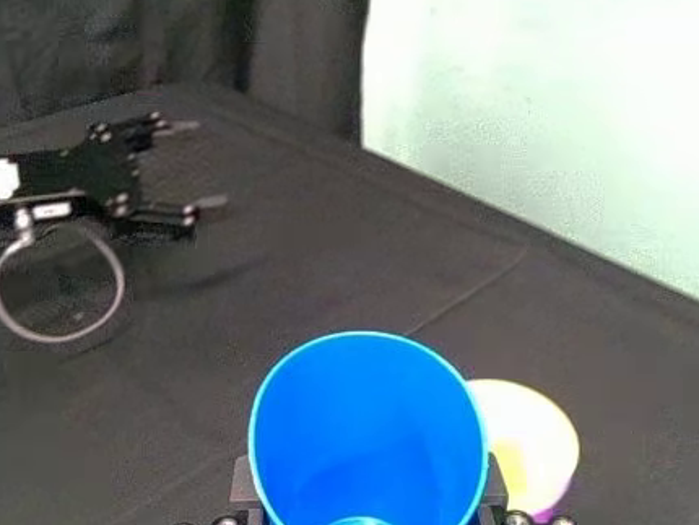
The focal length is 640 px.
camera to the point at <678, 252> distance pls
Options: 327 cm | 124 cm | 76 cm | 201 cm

76 cm

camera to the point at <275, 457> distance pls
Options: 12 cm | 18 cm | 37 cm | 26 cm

18 cm

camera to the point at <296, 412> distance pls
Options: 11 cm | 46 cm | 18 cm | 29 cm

18 cm

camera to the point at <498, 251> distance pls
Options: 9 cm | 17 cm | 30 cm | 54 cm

54 cm

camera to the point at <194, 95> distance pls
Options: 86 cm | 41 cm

86 cm

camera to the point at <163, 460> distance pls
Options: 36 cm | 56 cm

36 cm

